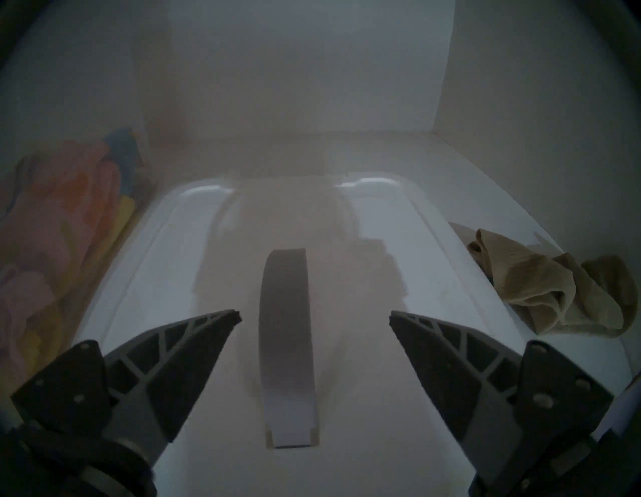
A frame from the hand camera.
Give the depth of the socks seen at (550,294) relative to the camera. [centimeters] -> 14.2
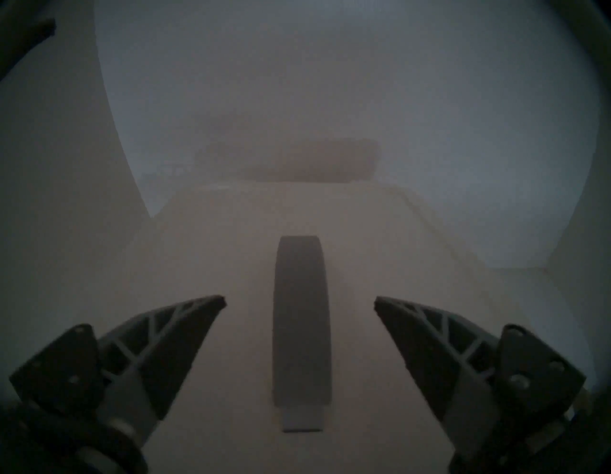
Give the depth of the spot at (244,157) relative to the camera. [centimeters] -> 40.7
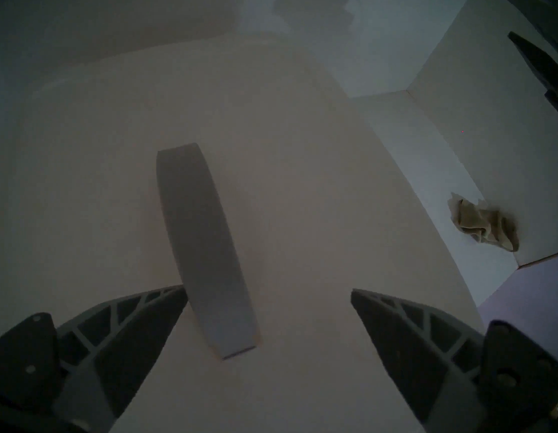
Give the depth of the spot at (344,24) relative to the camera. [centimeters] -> 36.8
